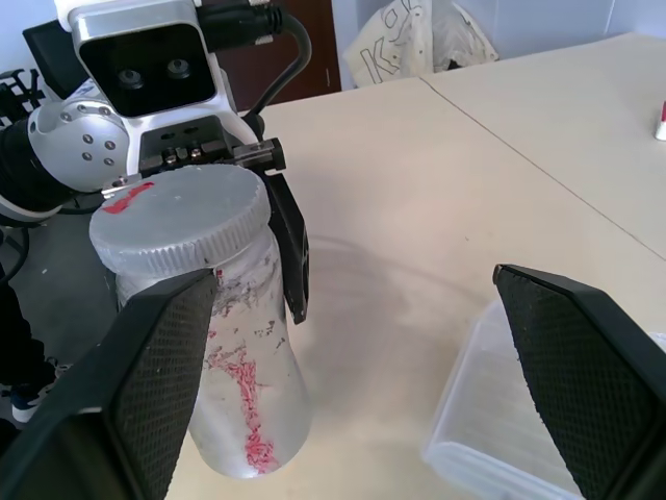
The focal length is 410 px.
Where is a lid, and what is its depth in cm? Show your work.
Position in the image: (183, 221)
Opposite edges: (92, 243), (267, 199)
Size in the image = √((267 - 92)² + (243 - 199)²) = 180 px
Real size ≈ 4.8 cm
Depth = focal length × real size / size in the image = 410 × 4.8 / 180 = 10.9 cm
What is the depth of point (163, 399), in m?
0.07
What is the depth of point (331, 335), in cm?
28.3
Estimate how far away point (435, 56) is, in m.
1.18
